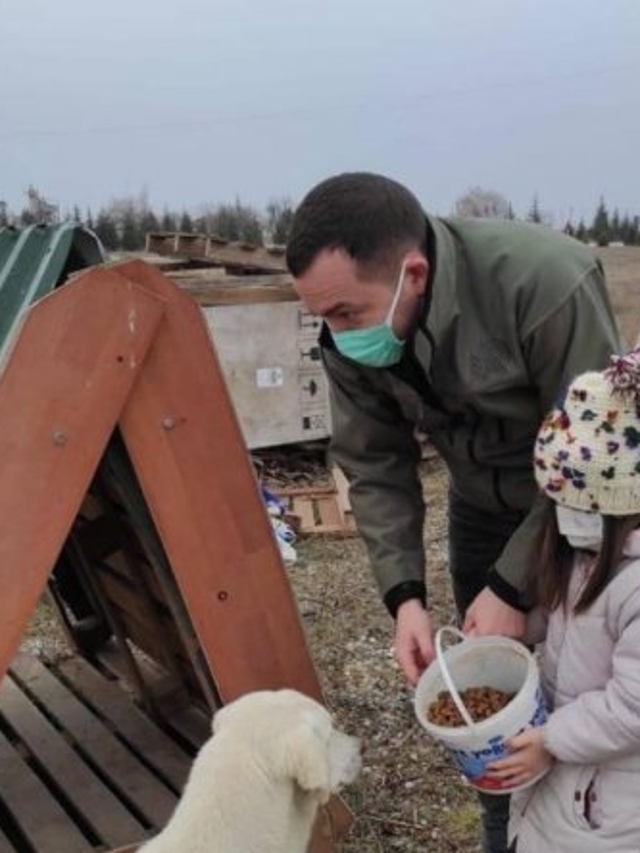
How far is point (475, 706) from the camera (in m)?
2.527
